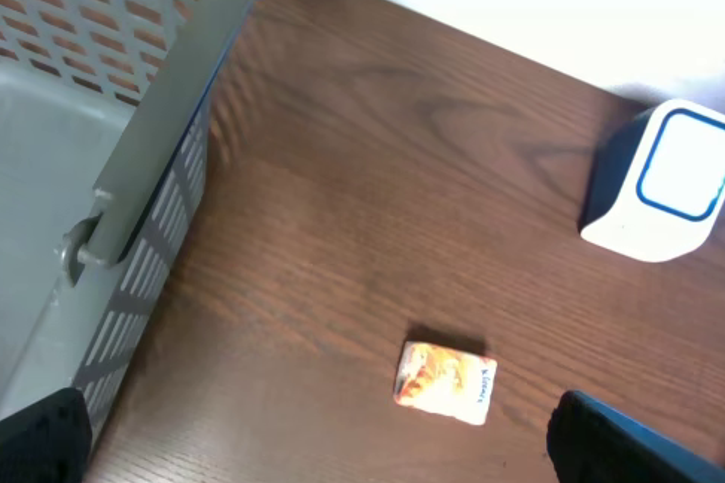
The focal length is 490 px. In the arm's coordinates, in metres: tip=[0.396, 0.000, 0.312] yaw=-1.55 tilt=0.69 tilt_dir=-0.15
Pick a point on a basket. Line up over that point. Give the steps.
Basket: pixel (23, 109)
Where the gripper would land: (259, 371)
Offset right in the picture: about -0.210 m
Offset up in the picture: about 0.213 m
Picture right, in the arm's axes = (cos(yaw), sin(yaw)) = (cos(-1.55), sin(-1.55)) = (0.021, -1.000)
Picture up, in the arm's axes = (-sin(yaw), cos(yaw)) = (1.000, 0.021)
Move = offset right * picture right + offset up * picture up = -0.210 * (0.021, -1.000) + 0.213 * (1.000, 0.021) = (0.209, 0.214) m
Goal = tip + move = (0.396, 0.000) + (0.209, 0.214) = (0.605, 0.214) m
Distance to move = sqrt(0.209^2 + 0.214^2) = 0.299 m
Lined up already (within 0.02 m)? 0.299 >= 0.02, so no
